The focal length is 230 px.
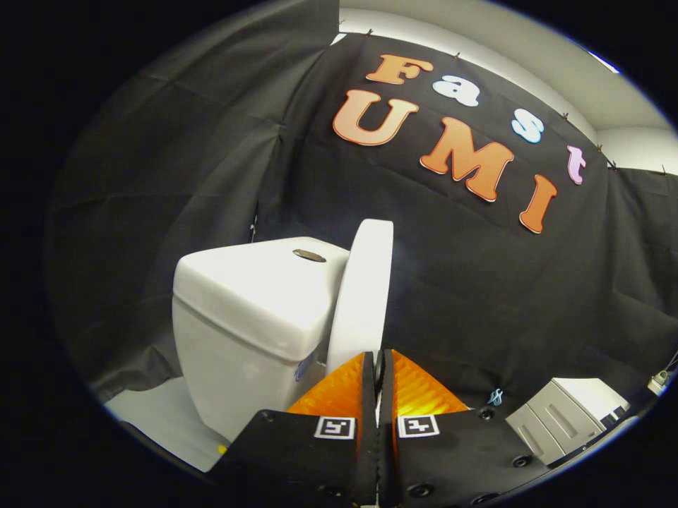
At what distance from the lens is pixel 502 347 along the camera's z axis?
99.0 cm

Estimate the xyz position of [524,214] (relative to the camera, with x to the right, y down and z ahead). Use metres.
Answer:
(0.942, -0.250, 0.869)

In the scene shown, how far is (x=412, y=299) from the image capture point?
1.073 m

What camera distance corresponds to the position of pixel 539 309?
0.906 meters

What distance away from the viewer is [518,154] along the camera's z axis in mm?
809

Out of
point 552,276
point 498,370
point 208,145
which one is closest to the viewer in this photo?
point 208,145

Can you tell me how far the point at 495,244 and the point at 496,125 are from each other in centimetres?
78.1

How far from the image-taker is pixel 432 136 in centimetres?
91.3

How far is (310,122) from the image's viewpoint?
104.3 cm

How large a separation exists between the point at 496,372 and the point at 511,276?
784 millimetres

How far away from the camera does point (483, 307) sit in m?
0.994

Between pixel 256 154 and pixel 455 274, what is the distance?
1176 mm

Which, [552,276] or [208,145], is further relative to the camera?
[552,276]

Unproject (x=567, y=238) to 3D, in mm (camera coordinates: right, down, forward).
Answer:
(1302, -120, 802)

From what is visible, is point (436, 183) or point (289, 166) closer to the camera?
point (436, 183)

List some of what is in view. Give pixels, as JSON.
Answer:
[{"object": "tank", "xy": [251, 296]}, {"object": "toilet lid", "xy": [363, 289]}]

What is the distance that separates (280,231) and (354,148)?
627 millimetres

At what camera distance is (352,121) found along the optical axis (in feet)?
3.240
